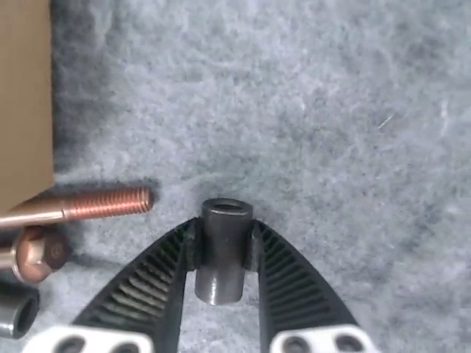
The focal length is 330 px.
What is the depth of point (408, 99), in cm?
11.6
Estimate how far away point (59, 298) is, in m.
0.14
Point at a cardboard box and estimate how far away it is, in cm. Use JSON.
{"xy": [25, 21], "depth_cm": 9.3}
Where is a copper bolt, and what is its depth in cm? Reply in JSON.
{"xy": [126, 200], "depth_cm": 12.0}
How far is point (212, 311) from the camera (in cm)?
13.5
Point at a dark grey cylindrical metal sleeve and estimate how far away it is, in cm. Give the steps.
Pixel: (226, 217)
Opposite edges: (219, 304), (227, 199)
Size in the image = √((227 − 219)² + (304 − 199)²) = 105 px
Actual size ≈ 3.7 cm
Depth = focal length × actual size / size in the image = 330 × 3.7 / 105 = 11.6 cm
